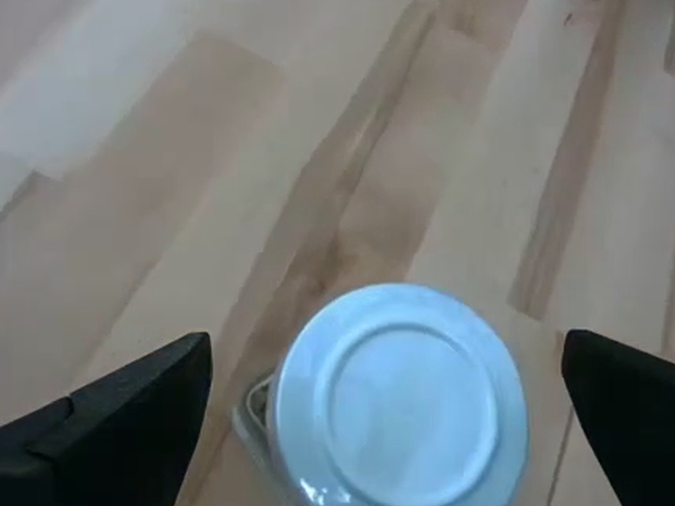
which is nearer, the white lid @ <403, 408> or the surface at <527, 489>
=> white lid @ <403, 408>
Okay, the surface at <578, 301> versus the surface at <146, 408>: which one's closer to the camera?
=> surface at <146, 408>
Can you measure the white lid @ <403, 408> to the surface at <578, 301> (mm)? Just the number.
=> 171
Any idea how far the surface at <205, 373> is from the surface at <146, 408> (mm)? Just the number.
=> 25
